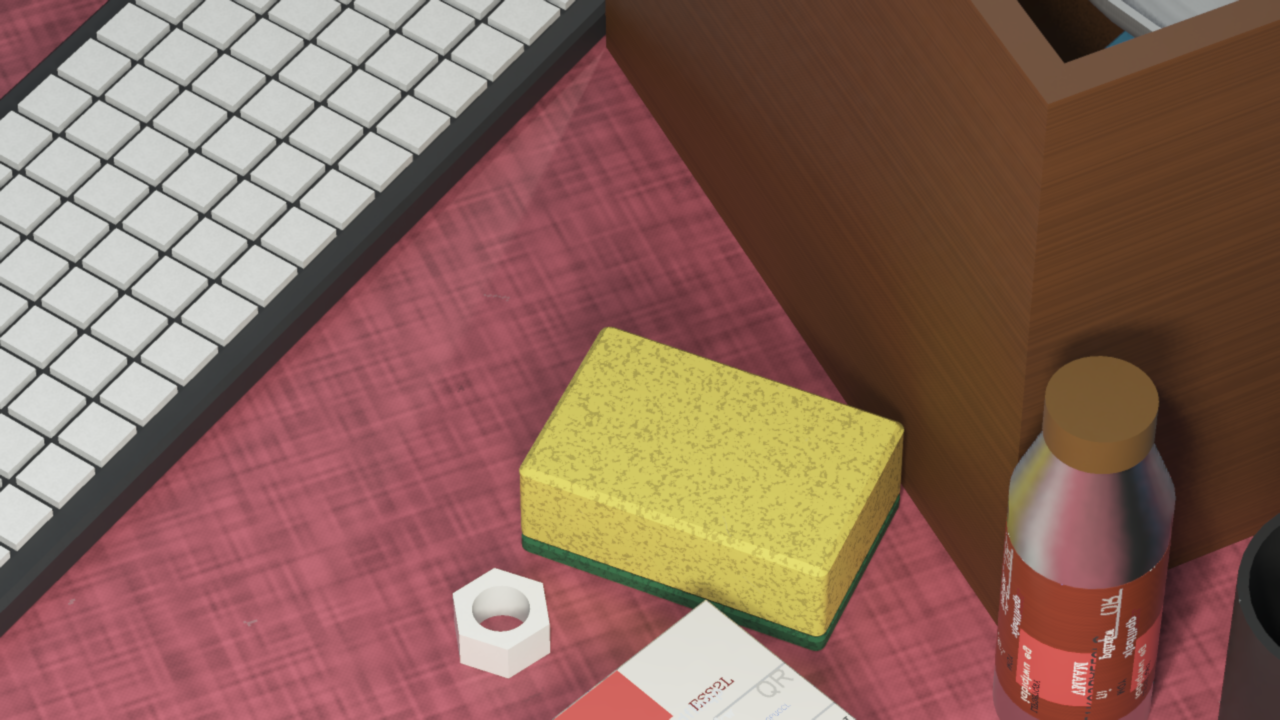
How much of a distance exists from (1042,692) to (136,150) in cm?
34.1

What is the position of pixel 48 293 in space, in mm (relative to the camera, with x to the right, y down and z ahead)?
(-176, -20, 1565)

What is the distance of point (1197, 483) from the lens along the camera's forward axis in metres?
1.492

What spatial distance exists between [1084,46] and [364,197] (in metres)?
0.236

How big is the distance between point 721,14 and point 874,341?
0.108 meters

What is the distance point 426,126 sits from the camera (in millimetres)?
1609

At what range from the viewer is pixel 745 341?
1.575 meters

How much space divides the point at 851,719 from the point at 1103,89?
208mm

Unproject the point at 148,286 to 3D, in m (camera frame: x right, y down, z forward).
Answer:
(-0.146, -0.022, 1.566)

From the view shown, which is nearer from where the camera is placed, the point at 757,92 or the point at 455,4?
the point at 757,92

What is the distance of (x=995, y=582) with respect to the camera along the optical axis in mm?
1493

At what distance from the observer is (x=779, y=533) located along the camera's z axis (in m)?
1.479

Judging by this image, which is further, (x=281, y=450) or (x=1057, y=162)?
(x=281, y=450)

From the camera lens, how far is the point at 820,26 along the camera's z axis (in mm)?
1469

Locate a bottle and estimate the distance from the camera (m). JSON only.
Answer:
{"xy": [1085, 552], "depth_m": 1.404}

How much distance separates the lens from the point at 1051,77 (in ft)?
4.401

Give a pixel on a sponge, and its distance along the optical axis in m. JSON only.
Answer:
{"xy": [711, 487], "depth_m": 1.490}

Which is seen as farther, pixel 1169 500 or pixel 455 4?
pixel 455 4

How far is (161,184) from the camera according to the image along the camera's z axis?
5.241 feet
